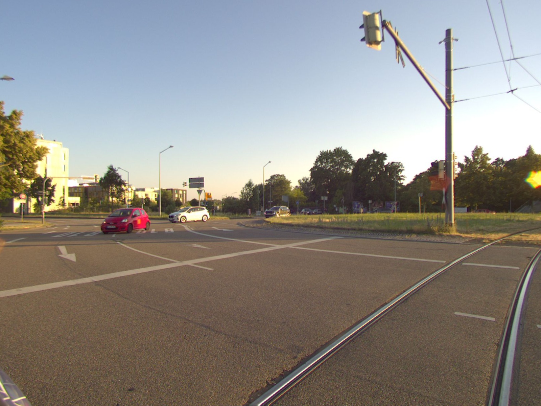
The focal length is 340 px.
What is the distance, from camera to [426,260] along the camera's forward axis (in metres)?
8.16

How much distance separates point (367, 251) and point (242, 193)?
213 feet

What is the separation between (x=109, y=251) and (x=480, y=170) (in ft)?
241

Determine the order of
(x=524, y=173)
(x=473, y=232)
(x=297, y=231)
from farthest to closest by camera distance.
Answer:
(x=524, y=173) → (x=297, y=231) → (x=473, y=232)

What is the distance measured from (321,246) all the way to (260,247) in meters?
2.04

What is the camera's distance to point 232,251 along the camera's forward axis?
10096 mm

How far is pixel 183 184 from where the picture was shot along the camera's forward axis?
190ft

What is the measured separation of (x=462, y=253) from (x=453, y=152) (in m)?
7.30

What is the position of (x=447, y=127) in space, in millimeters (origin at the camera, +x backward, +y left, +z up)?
(-14793, -7602, 3145)

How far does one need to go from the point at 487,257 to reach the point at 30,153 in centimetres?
3149

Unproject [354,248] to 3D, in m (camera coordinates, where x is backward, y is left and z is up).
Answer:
(-10.33, -2.54, -1.35)

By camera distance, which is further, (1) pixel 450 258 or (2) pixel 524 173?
(2) pixel 524 173

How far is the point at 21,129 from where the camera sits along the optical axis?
26.5 metres

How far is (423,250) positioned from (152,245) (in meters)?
9.17

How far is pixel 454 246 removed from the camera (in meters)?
10.6

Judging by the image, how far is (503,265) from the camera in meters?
7.41

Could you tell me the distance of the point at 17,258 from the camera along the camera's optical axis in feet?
31.0

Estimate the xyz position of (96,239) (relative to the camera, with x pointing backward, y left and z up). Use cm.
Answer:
(-1568, 825, -166)

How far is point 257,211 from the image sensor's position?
7439 centimetres

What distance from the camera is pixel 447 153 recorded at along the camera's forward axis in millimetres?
14791

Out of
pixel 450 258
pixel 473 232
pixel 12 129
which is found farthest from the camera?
pixel 12 129

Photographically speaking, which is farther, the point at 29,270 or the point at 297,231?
the point at 297,231
